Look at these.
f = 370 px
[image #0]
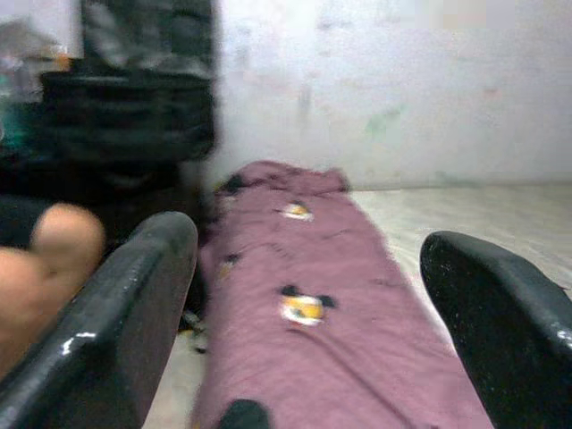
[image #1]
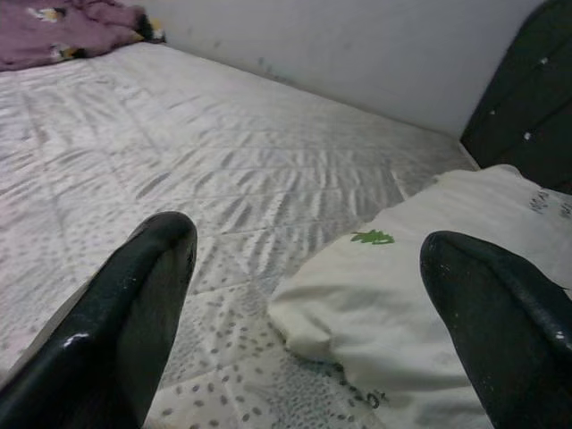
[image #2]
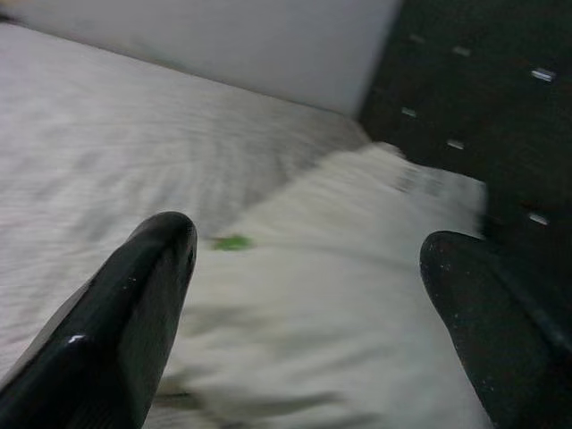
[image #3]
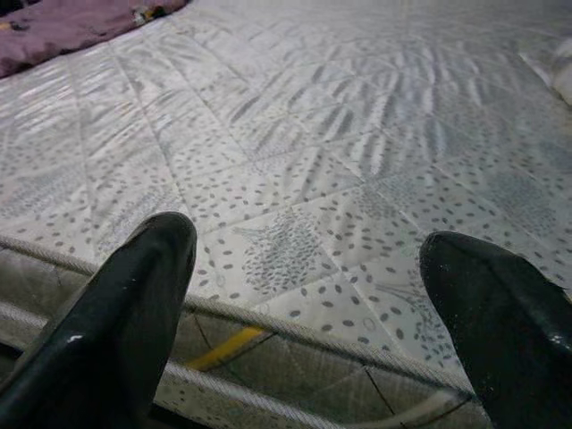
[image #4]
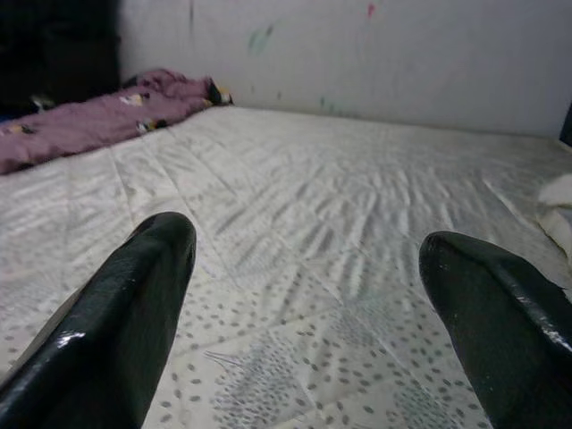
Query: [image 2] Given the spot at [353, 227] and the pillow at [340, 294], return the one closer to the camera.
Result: The pillow at [340, 294] is closest.
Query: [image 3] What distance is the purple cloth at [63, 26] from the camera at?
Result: That's 90.0cm.
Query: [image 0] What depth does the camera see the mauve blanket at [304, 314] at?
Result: 73.7cm.
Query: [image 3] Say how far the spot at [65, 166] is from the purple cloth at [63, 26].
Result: Estimated: 66.8cm.
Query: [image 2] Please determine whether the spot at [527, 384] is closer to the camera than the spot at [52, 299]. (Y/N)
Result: Y
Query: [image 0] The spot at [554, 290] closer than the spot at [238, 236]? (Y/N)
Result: Y
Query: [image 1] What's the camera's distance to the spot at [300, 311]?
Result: Looks like 38.9cm.
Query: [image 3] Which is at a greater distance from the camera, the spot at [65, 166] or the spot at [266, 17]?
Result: The spot at [266, 17].
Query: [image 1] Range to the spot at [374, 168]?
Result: Close to 92.4cm.
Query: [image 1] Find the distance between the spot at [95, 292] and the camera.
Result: 6.3cm or so.
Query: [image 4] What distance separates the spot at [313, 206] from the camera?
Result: It's roughly 65.4cm from the lens.
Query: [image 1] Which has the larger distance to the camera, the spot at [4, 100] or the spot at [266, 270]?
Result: The spot at [4, 100] sits farther back.
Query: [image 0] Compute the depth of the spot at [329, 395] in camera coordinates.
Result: Approximately 55.3cm.
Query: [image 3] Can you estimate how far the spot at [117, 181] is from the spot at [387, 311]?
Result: Looks like 33.0cm.
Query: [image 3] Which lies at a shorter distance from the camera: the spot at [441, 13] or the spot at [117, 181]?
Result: Going with the spot at [117, 181].
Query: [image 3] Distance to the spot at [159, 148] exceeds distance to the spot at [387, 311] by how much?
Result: By about 19.7cm.
